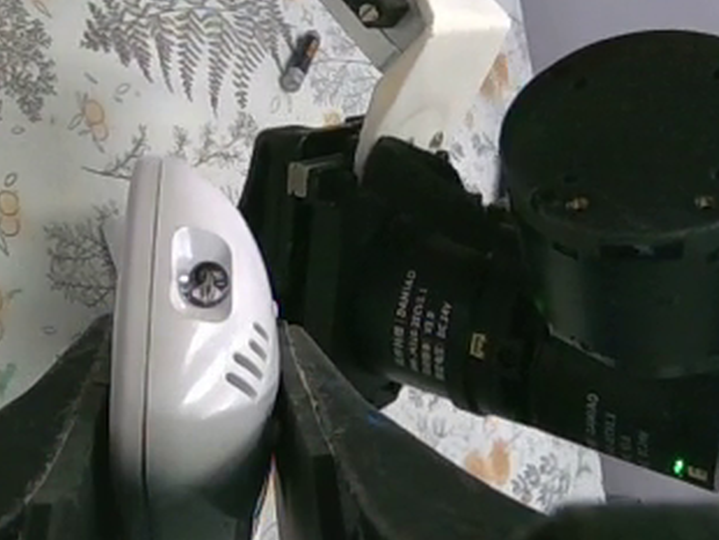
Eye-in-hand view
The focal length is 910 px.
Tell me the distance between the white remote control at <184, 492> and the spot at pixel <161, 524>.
6 millimetres

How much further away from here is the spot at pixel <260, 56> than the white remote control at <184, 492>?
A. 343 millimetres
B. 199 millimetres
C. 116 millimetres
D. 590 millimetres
A. 343 millimetres

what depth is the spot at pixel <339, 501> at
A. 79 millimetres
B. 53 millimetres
A. 79 millimetres

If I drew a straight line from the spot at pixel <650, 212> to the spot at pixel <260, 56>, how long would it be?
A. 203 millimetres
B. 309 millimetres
B. 309 millimetres

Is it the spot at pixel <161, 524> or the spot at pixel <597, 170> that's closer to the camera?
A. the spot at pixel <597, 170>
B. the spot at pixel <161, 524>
B. the spot at pixel <161, 524>

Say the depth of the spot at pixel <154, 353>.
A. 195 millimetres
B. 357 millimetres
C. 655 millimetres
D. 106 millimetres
D. 106 millimetres

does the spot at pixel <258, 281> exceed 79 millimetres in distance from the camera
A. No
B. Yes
B. Yes

